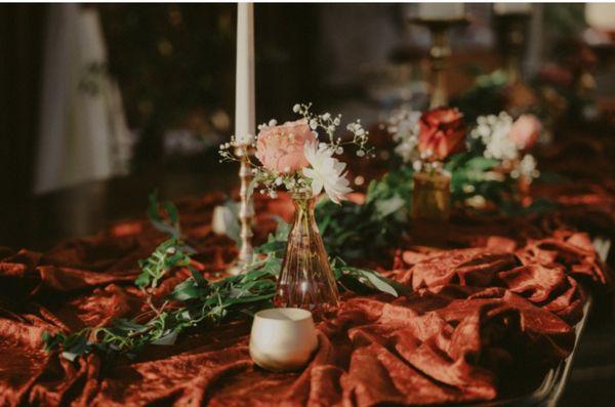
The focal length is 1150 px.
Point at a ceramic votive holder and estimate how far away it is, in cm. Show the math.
Position in the image: (283, 338)
Endpoints: (250, 354), (313, 325)
Size in pixels = sqrt((313 - 250)^2 + (354 - 325)^2) = 69 px
Physical size: about 7.1 cm
Distance from the camera = focal length * physical size / size in pixels = 1150 * 7.1 / 69 = 118.3 cm
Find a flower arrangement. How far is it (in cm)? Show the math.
Position in the image: (300, 154)
Endpoints: (221, 157), (371, 151)
Size in pixels = sqrt((371 - 221)^2 + (157 - 151)^2) = 150 px
Physical size: about 16.9 cm
Distance from the camera = focal length * physical size / size in pixels = 1150 * 16.9 / 150 = 129.6 cm
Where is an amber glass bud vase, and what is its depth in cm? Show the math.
Position in the image: (305, 265)
Endpoints: (301, 194), (310, 310)
Size in pixels = sqrt((310 - 301)^2 + (310 - 194)^2) = 116 px
Physical size: about 13.4 cm
Distance from the camera = focal length * physical size / size in pixels = 1150 * 13.4 / 116 = 132.8 cm
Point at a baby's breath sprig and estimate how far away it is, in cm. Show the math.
Position in the image: (332, 128)
Endpoints: (292, 107), (372, 150)
Size in pixels = sqrt((372 - 292)^2 + (150 - 107)^2) = 91 px
Physical size: about 10.8 cm
Distance from the camera = focal length * physical size / size in pixels = 1150 * 10.8 / 91 = 136.5 cm
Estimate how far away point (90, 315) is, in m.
1.393
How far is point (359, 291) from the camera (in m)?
1.425
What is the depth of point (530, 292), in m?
1.390
